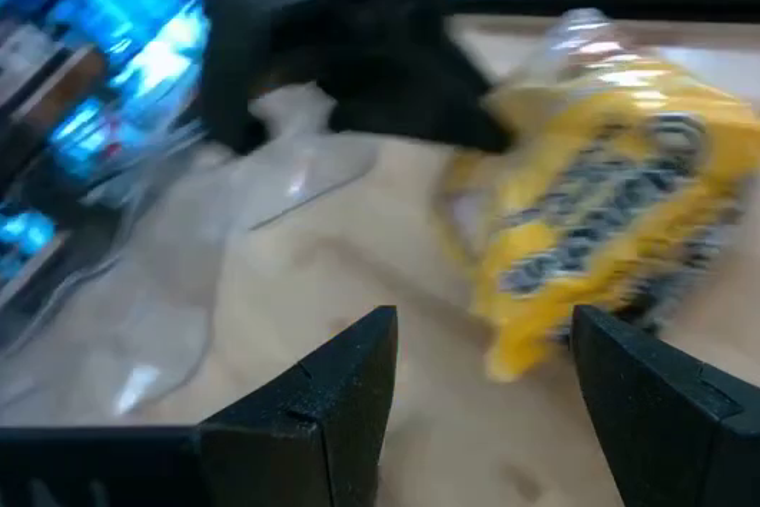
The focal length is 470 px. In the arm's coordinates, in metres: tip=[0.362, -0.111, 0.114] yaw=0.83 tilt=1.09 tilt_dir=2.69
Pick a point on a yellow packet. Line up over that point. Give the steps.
Yellow packet: at (611, 239)
Where the gripper would land: (613, 453)
Error right in the picture ≈ 0.026 m
Error up in the picture ≈ 0.055 m
Picture right, in the arm's axes = (cos(yaw), sin(yaw)) = (cos(0.83), sin(0.83)) = (0.675, 0.738)
Picture up, in the arm's axes = (-sin(yaw), cos(yaw)) = (-0.738, 0.675)
Move = error right × picture right + error up × picture up = 0.026 × (0.675, 0.738) + 0.055 × (-0.738, 0.675) = (-0.023, 0.056) m
New position = tip + move = (0.362, -0.111) + (-0.023, 0.056) = (0.339, -0.055) m
Length of the move = √((-0.023)² + 0.056²) = 0.061 m
Lined up before the move (within 0.02 m)? 0.061 ≥ 0.02, so no
